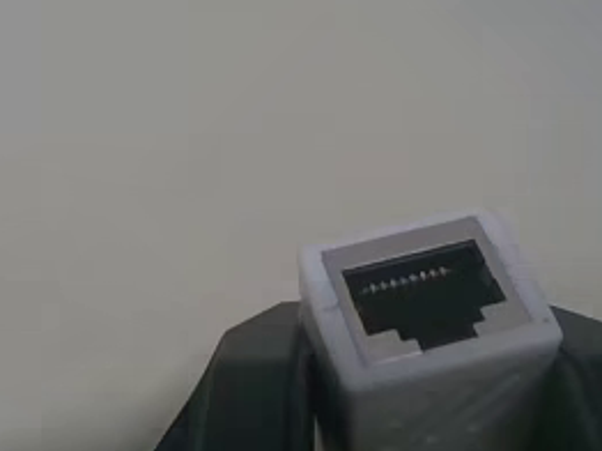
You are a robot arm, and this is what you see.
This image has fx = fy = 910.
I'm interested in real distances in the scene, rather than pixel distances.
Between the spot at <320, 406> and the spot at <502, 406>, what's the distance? 1.7 cm
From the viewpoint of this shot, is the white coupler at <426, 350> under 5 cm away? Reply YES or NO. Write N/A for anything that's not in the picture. NO
